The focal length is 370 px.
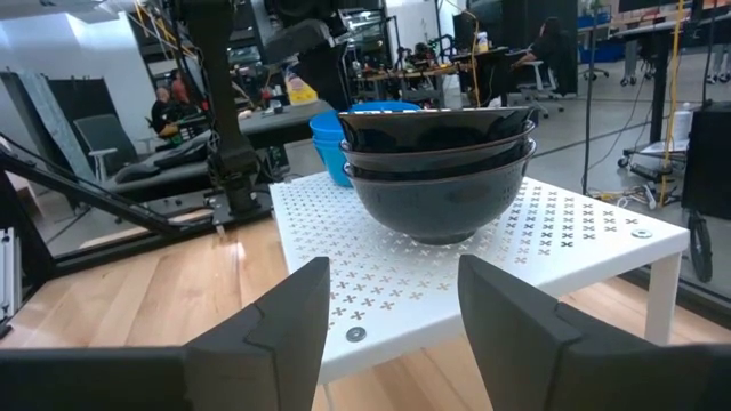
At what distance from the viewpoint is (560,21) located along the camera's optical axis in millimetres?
3526

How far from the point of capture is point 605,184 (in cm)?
254.7

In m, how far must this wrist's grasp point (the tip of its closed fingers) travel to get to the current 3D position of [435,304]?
0.086

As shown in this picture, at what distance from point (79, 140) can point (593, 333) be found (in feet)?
15.064

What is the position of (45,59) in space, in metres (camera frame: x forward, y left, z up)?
(3.664, 3.171, 1.487)

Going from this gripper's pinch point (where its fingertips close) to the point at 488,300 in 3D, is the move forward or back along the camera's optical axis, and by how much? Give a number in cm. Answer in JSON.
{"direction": "back", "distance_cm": 2.5}

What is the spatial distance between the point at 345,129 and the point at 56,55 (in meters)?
4.873

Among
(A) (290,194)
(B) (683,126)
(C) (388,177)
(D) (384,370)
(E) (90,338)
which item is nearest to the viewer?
(C) (388,177)

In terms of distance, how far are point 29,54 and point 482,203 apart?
5020 mm

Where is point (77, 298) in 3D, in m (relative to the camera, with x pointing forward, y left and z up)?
(0.570, 0.444, -0.140)

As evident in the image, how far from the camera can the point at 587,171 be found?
2.811 metres

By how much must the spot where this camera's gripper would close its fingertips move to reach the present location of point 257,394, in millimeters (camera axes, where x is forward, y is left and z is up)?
(-59, 25, -7)

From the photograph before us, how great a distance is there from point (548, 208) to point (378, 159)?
14.4cm

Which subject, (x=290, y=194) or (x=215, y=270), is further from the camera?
(x=215, y=270)

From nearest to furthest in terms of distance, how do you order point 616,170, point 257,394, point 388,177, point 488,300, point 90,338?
point 257,394 < point 488,300 < point 388,177 < point 90,338 < point 616,170

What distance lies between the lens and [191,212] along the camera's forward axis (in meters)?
0.848

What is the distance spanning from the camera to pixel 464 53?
12.594ft

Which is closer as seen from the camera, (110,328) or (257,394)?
(257,394)

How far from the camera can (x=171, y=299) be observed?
1.691ft

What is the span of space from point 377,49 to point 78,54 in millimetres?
3096

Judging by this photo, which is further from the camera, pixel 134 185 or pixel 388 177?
pixel 134 185

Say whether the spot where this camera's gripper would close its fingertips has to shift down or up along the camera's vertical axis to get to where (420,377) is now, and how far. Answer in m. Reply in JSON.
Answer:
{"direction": "down", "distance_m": 0.127}

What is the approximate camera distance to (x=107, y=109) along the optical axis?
12.570 ft

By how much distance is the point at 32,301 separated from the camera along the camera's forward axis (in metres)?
0.591

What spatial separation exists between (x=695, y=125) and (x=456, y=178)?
2.461 meters

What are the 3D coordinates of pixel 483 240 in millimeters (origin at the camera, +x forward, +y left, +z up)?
(236, -78, -20)

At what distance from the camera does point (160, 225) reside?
699 millimetres
